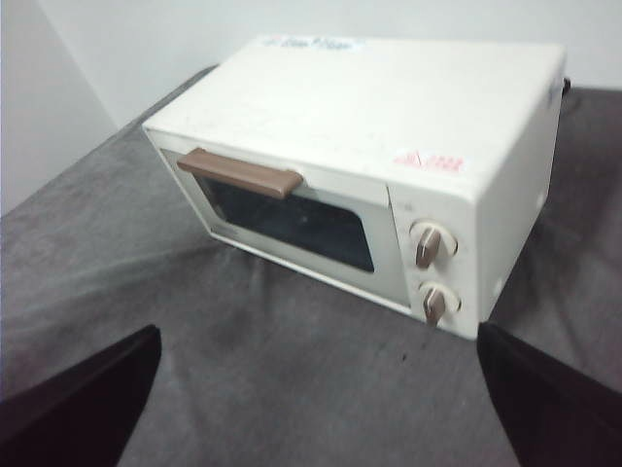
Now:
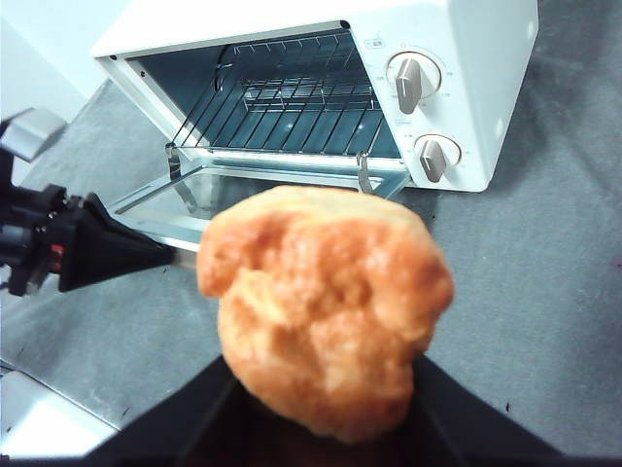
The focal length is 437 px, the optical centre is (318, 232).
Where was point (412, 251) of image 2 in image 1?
moved
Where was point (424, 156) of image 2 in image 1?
[427, 302]
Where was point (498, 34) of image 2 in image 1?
[512, 211]
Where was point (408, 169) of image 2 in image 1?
[409, 301]
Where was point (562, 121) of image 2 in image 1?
[554, 286]
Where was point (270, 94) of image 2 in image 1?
hidden
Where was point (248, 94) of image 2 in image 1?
hidden
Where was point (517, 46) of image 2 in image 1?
[526, 214]
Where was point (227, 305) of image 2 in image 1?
moved
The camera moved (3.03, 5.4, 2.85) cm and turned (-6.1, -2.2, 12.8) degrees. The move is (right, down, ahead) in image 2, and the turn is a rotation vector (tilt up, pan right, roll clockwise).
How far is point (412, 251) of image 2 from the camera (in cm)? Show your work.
Same point in image 1: it moved, so can't triangulate
Estimated depth ≈ 7.6 cm
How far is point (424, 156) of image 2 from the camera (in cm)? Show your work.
Same point in image 1: (427, 302)
Lens distortion: small
Corrected for the turn = (427, 302) rotated by (6.1, 2.2, -12.8) degrees = (452, 228)
Parallax in y = 228 − 156 = 72 px
Pixels from centre = 228 − 232 = -4 px
Depth = (focal length × move down − pixels from centre × move ahead) / parallax = (437 × 5.4 − (-4) × 2.85) / 72 = (2359.8 − (-11.4)) / 72 = 2371.2 / 72 = 32.9 cm
